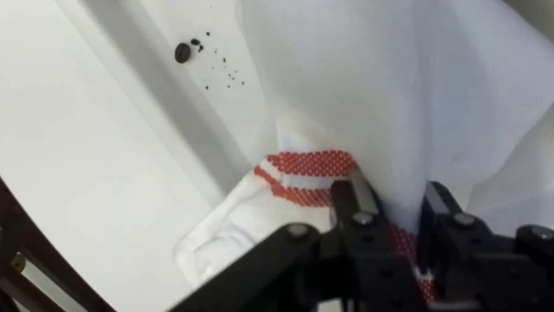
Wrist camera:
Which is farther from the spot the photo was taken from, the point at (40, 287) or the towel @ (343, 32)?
point at (40, 287)
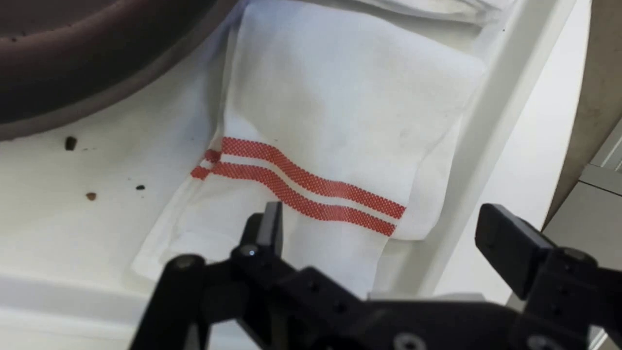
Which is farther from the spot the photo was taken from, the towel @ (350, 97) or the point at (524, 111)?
point at (524, 111)
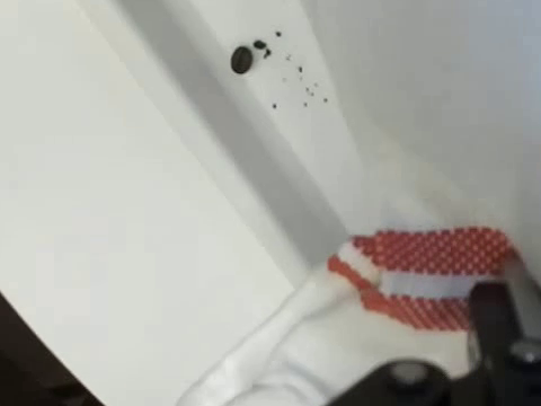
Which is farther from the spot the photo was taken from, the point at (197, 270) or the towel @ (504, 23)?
point at (197, 270)
